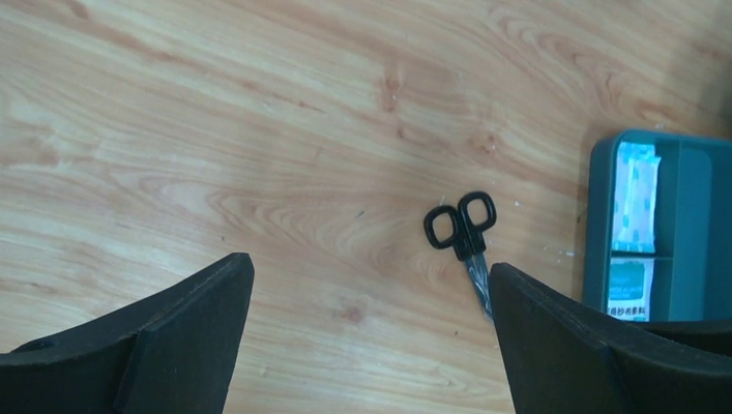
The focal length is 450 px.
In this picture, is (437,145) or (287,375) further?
(437,145)

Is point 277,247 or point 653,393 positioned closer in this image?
point 653,393

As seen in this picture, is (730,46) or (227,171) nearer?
(227,171)

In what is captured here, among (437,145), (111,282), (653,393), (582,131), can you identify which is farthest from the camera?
(582,131)

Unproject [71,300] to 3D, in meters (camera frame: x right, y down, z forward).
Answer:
(-0.187, 0.060, 0.282)

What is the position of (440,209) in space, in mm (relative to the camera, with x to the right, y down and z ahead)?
(58, 2, 347)

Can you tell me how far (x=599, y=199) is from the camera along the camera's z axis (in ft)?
1.214

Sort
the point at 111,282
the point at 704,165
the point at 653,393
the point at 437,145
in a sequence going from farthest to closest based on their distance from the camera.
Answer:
the point at 704,165 > the point at 437,145 > the point at 111,282 > the point at 653,393

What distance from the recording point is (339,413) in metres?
0.332

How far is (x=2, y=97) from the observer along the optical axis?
0.886 ft

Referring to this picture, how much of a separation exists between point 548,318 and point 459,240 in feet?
0.838

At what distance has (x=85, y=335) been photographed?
7.9 centimetres

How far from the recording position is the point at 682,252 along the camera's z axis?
0.418 metres

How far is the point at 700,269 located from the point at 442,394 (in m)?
0.288

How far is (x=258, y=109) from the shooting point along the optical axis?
311 mm

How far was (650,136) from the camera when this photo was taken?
374 mm

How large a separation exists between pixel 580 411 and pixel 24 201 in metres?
0.318

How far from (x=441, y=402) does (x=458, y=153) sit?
0.199 m

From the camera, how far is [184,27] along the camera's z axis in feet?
0.976

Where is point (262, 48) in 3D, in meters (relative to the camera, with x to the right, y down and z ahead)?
(-0.072, -0.110, 0.311)

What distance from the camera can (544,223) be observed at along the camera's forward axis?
377mm

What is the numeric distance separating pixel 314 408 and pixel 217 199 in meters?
0.167

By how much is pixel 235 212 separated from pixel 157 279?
0.067m
